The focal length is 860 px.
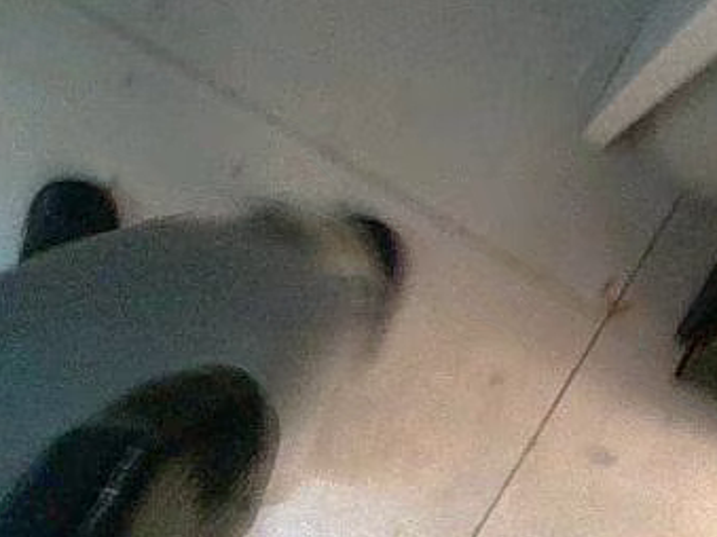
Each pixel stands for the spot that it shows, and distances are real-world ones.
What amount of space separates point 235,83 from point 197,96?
0.029m

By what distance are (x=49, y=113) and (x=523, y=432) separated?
420 mm

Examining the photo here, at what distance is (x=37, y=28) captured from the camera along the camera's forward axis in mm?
662

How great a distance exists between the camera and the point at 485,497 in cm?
62.5

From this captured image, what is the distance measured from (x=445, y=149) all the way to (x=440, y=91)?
0.133 feet

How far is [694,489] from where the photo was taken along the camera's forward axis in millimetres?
594

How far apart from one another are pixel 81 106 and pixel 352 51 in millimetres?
203

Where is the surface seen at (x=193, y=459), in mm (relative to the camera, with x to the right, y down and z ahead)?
(-15, 18, 83)

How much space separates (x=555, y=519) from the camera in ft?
2.029

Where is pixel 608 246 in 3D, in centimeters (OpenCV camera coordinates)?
(18.0, -1.6, 59.9)

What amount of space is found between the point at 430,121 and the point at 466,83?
37 millimetres

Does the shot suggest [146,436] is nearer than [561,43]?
Yes

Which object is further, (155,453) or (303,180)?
(303,180)

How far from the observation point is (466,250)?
0.618m

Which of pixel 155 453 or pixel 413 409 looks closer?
pixel 155 453

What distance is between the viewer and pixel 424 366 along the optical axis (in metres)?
0.628

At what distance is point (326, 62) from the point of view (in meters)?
0.628

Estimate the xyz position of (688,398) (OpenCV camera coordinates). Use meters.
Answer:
(0.240, 0.095, 0.592)

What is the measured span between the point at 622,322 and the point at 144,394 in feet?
1.816

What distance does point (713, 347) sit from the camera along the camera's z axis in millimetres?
536

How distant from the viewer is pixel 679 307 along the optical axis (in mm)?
592
